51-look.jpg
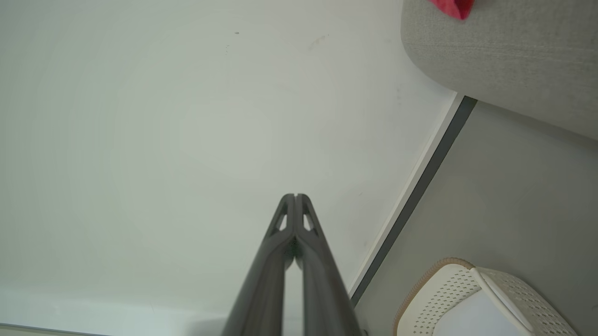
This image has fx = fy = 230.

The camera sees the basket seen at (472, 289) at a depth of 45.8 centimetres.
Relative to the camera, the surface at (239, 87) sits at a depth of 51.3 centimetres.
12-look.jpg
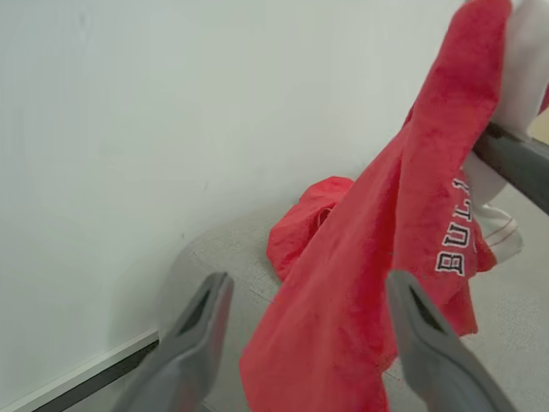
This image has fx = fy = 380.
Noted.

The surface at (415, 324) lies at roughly 7.9 centimetres from the camera.
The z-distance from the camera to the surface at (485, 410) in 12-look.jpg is 5.9 centimetres.
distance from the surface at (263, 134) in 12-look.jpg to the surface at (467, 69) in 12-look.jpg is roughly 66.7 centimetres
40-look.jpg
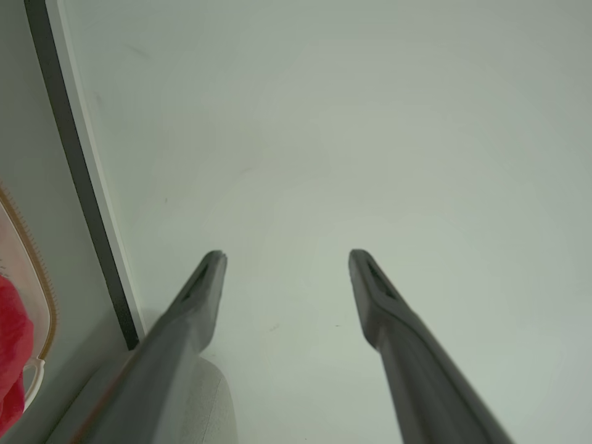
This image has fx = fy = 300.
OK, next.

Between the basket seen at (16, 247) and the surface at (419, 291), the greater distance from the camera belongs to the surface at (419, 291).
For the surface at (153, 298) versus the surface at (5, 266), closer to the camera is the surface at (5, 266).
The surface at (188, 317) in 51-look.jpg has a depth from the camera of 98.0 centimetres.
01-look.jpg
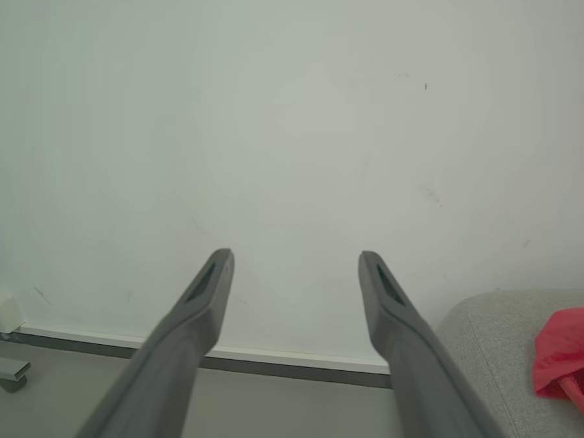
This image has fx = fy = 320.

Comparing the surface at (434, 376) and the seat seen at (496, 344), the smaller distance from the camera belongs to the surface at (434, 376).
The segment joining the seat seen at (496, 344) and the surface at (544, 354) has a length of 6.3 centimetres.
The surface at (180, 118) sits 56.0 centimetres from the camera.
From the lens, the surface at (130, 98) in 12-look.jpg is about 56.8 centimetres away.
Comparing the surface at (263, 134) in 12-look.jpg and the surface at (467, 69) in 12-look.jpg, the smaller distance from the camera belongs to the surface at (467, 69) in 12-look.jpg.
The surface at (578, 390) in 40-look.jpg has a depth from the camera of 82.3 centimetres.
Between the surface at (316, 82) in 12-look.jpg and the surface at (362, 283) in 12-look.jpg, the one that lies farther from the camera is the surface at (316, 82) in 12-look.jpg.
